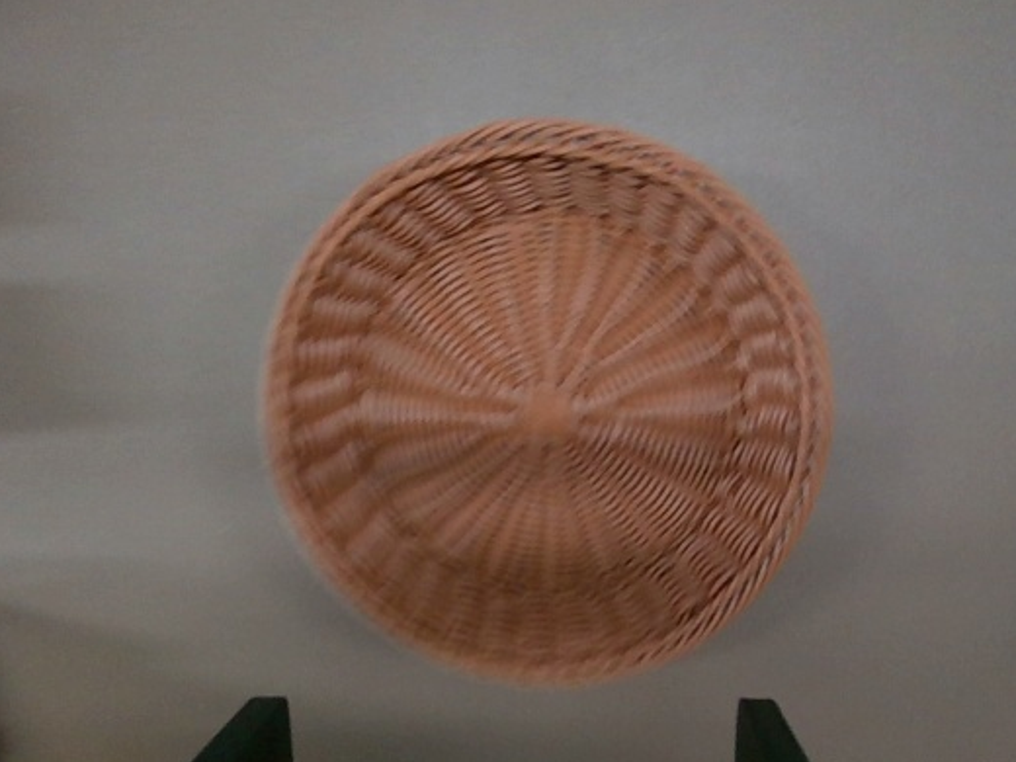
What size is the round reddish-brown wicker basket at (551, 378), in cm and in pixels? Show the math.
Actual size ≈ 29.0 cm
Edge pixels: (266, 402), (829, 402)
Size in pixels = 829 − 266 = 563 px
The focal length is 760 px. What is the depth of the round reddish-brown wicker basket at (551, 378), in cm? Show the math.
Depth = focal length × actual size / size in pixels = 760 × 29.0 / 563 = 39.1 cm
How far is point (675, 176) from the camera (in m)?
0.363
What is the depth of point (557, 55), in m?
0.402
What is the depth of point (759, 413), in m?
0.418
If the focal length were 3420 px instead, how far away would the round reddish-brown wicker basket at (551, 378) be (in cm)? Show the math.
Depth = focal length × actual size / size in pixels = 3420 × 29.0 / 563 = 176.2 cm
